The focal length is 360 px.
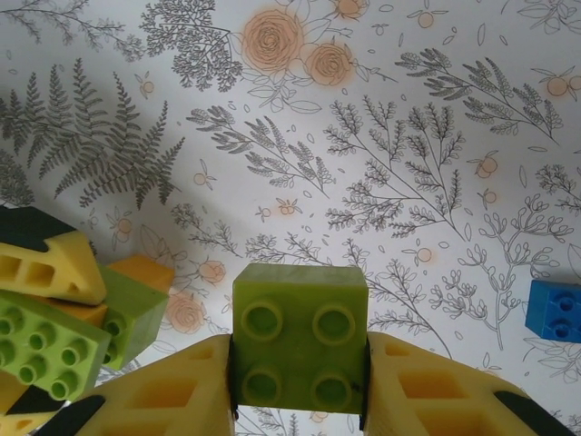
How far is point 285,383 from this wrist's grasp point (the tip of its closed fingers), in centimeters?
1.1

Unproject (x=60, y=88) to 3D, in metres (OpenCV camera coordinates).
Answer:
(-0.169, -0.093, 0.254)

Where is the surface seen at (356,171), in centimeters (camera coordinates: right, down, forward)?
(4.1, -3.0, 23.3)

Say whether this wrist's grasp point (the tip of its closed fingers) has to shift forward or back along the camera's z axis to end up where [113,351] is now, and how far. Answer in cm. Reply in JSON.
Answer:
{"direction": "forward", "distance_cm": 7.9}

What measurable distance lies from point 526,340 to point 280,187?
0.622 ft

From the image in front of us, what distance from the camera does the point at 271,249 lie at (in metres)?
0.245

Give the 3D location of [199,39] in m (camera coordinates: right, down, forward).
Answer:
(-0.064, -0.121, 0.238)

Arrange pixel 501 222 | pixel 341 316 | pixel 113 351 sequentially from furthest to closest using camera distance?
1. pixel 501 222
2. pixel 113 351
3. pixel 341 316

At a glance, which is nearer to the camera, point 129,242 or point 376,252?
point 376,252

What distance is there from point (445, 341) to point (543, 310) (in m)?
0.061

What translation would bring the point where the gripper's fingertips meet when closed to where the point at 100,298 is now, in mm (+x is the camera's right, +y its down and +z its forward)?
(-97, 4, 81)

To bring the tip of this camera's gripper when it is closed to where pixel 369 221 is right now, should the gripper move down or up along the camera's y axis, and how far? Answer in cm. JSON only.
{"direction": "up", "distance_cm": 3.3}

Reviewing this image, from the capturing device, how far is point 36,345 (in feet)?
0.497

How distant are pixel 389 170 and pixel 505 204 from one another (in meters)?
0.076

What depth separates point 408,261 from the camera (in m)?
0.234

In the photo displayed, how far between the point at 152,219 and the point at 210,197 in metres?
0.046

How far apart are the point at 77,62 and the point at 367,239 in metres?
0.239

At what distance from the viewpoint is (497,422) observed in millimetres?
57

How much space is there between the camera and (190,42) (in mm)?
239

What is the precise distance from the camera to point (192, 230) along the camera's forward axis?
25.1 centimetres

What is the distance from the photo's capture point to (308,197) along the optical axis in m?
0.239

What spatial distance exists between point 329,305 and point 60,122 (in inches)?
10.47

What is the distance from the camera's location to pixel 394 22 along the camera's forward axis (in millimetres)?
222

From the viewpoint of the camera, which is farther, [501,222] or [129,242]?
[129,242]

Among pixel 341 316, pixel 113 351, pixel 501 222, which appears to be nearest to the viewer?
pixel 341 316

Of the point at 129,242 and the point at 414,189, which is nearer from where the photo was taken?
the point at 414,189

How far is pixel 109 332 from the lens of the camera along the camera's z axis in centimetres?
17.5
